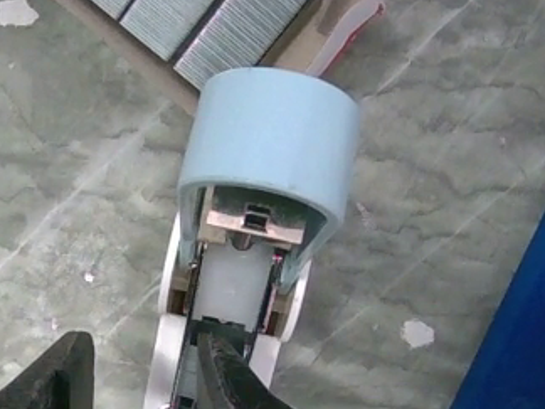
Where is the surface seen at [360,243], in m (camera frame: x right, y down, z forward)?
(0.019, 0.009, 0.164)

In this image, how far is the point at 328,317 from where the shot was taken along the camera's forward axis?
0.553 ft

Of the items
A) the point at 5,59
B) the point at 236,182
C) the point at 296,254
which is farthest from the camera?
the point at 5,59

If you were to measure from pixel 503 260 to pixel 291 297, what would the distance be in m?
0.051

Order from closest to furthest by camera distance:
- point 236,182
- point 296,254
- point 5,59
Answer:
1. point 236,182
2. point 296,254
3. point 5,59

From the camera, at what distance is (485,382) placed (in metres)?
0.165

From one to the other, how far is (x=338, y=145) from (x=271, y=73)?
0.040 feet

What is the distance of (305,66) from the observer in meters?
0.150

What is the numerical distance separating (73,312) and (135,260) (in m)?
0.021

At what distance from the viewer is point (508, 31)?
0.503ft

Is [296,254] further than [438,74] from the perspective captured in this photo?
No

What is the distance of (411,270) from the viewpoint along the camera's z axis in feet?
0.544

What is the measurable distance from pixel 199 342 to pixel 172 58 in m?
0.057

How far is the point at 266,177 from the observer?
0.286ft

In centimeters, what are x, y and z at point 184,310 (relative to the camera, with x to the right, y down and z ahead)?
(-1.8, 2.2, 14.7)

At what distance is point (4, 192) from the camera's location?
16.2 centimetres

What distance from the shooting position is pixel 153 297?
0.551 feet

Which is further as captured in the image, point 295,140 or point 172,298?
point 172,298

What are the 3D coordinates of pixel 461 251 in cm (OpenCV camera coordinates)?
(4.0, 1.1, 16.5)

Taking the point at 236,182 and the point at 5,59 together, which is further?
the point at 5,59

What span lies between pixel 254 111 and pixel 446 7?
0.252ft

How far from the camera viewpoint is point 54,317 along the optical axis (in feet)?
0.555

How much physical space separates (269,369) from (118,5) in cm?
8.0
